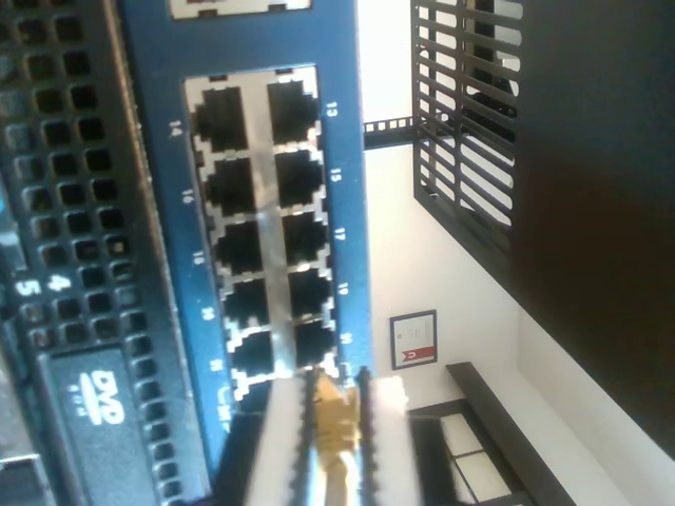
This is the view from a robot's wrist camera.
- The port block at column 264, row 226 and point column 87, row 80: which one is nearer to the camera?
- point column 87, row 80
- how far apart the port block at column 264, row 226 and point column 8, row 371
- 0.057 meters
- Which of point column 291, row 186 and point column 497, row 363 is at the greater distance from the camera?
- point column 497, row 363
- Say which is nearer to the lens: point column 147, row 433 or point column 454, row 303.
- point column 147, row 433
